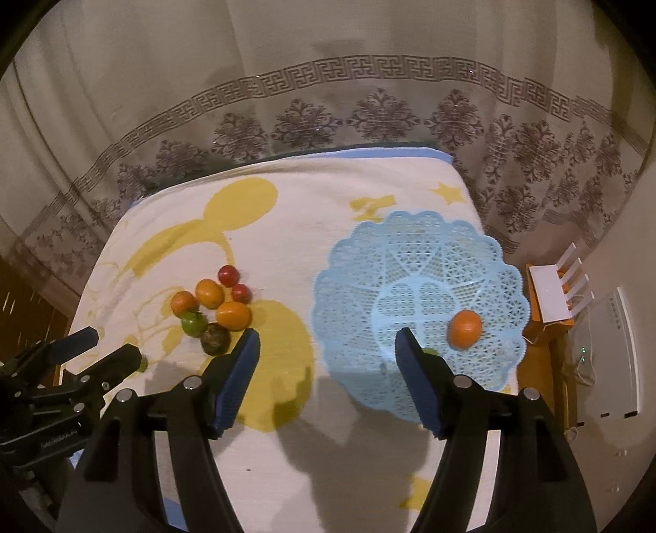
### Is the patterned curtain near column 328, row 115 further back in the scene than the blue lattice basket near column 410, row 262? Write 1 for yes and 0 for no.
1

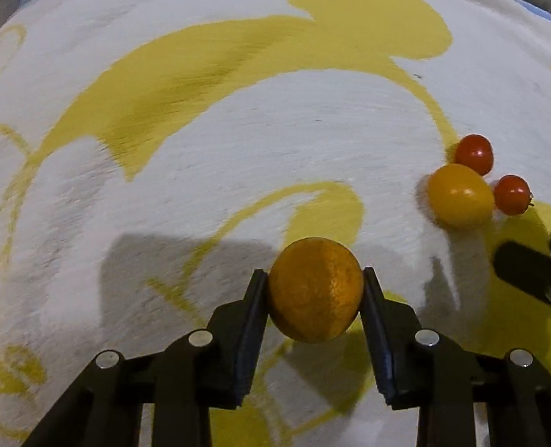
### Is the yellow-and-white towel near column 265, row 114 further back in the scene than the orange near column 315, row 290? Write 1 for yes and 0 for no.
1

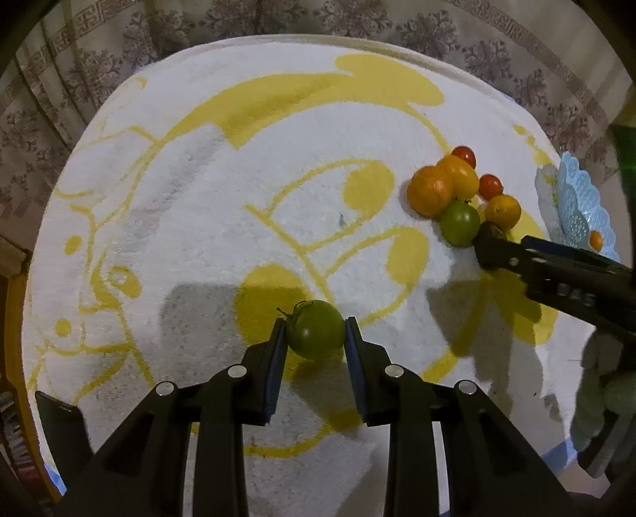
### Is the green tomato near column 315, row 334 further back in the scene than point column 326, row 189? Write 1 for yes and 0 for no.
0

